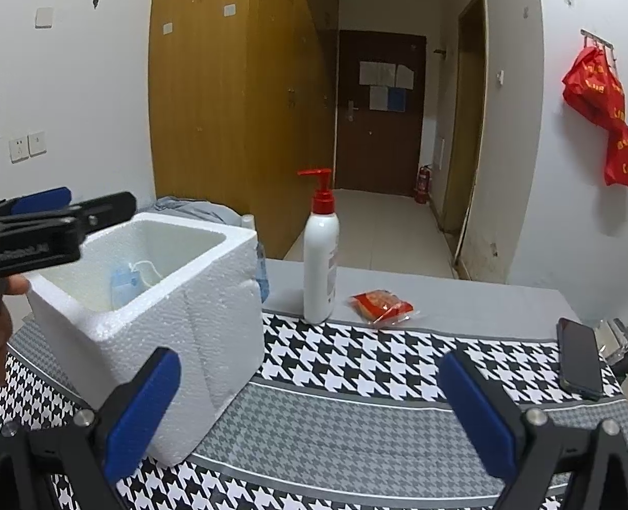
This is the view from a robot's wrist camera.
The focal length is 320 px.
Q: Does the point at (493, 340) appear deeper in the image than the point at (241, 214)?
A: No
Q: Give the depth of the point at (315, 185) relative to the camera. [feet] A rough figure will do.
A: ~10 ft
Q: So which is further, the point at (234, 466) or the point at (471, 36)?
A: The point at (471, 36)
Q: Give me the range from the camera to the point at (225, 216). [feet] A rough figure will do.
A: ~5 ft
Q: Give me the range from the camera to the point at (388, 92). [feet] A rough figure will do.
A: ~11 ft
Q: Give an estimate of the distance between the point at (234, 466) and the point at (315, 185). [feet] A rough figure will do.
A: ~9 ft
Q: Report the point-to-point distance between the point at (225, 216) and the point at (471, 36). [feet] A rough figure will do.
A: ~8 ft
